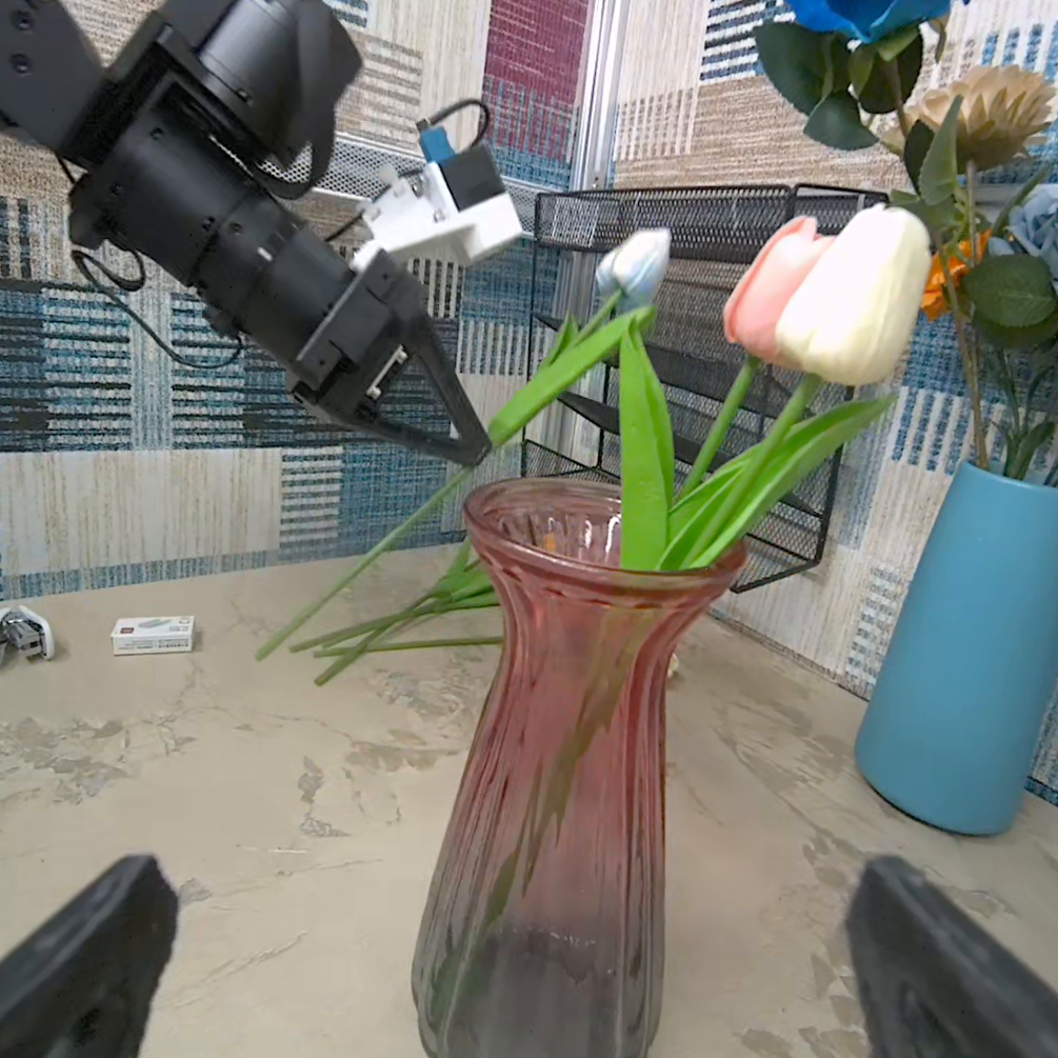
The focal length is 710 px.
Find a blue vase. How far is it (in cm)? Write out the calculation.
Pixel: (975, 651)
Edges: (925, 821), (1020, 482)
Span in pixels = sqrt((1020 - 925)**2 + (821 - 482)**2) = 352 px
True span ~ 20.9 cm
Distance = focal length * true span / span in pixels = 710 * 20.9 / 352 = 42.2 cm
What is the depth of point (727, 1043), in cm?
31.2
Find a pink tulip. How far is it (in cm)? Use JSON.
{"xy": [792, 252], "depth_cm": 23.2}
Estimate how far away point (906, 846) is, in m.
0.45
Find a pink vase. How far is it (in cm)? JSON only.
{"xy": [539, 940], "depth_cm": 25.4}
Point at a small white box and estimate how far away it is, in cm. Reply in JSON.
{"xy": [139, 633], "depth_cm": 55.8}
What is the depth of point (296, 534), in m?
0.82
